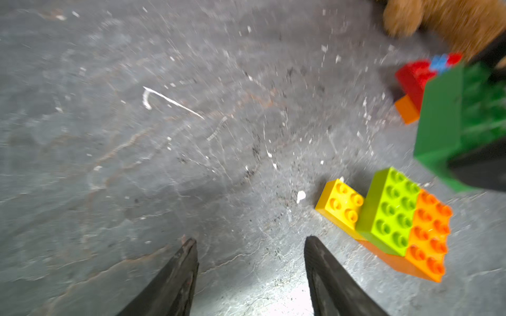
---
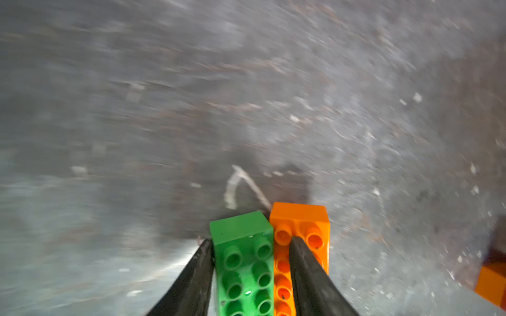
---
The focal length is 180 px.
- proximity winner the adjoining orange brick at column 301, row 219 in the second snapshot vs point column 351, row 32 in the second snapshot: the adjoining orange brick at column 301, row 219 in the second snapshot
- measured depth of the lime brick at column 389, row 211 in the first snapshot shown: 152 mm
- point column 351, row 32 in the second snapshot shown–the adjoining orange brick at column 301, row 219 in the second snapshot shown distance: 114 mm
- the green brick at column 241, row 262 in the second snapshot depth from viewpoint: 81 mm
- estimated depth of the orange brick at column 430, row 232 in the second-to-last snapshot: 157 mm
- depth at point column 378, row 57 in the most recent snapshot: 123 mm
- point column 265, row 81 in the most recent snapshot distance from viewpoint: 103 mm
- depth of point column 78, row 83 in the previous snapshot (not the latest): 177 mm
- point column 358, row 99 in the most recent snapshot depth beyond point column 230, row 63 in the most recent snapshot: 28 mm
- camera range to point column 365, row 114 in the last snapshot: 127 mm
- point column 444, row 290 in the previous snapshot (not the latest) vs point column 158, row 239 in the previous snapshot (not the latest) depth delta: 27 mm
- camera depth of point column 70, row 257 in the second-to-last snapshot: 134 mm
